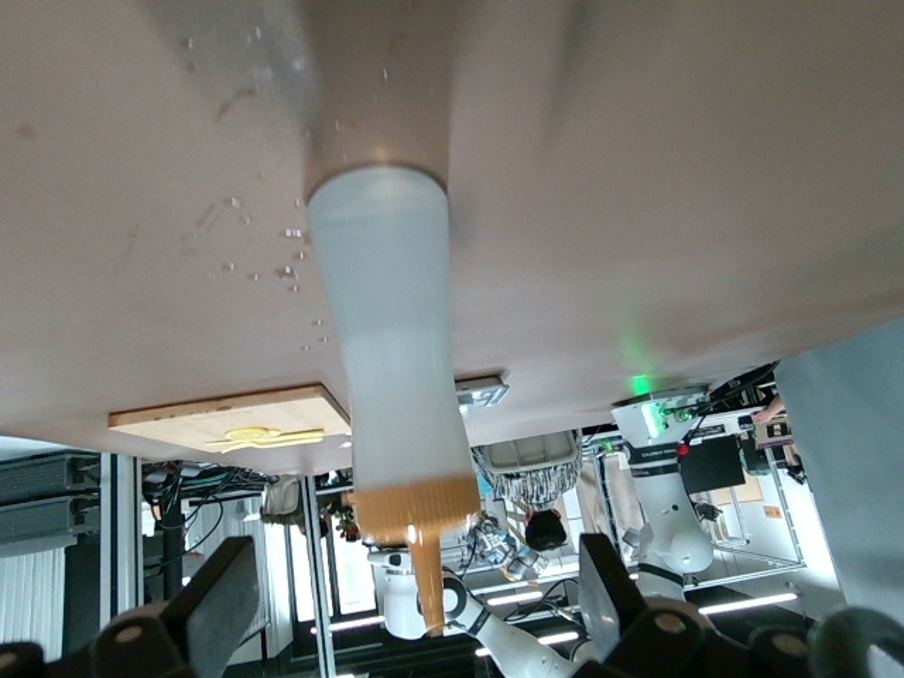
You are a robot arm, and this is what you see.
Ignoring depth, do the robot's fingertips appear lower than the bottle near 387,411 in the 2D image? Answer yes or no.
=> Yes
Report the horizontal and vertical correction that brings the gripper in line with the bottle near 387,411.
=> Left: 16 millimeters / up: 24 millimeters
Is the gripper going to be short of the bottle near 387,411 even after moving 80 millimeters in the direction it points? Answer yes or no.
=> No
